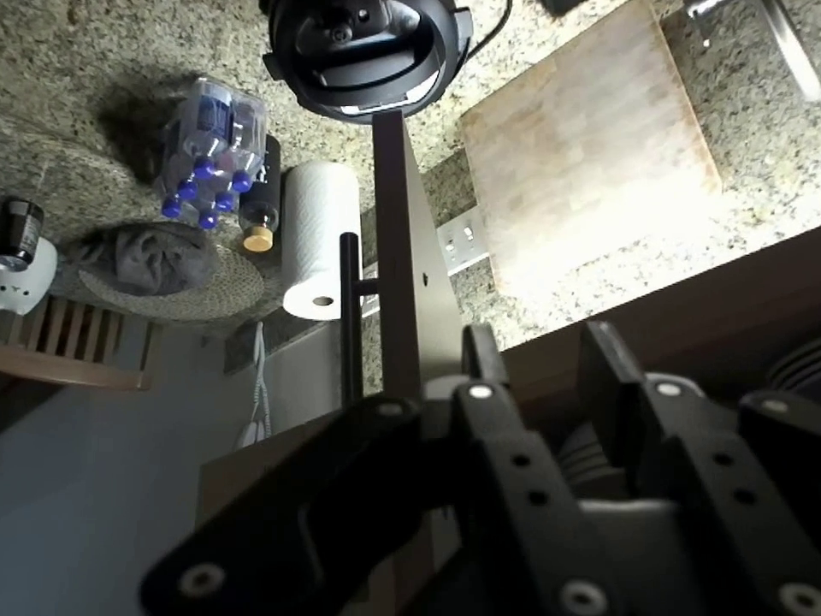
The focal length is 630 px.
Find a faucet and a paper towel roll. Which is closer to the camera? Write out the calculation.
Faucet: pixel (791, 50), depth: about 68.3 cm
Paper towel roll: pixel (321, 222), depth: about 119.6 cm
Comparison: 68.3 < 119.6
Closer to the camera: faucet
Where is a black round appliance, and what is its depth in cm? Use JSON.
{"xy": [367, 72], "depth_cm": 72.6}
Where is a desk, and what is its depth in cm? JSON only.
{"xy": [93, 50], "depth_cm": 96.0}
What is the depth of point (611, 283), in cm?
95.6
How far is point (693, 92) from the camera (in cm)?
95.4
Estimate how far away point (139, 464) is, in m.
1.886
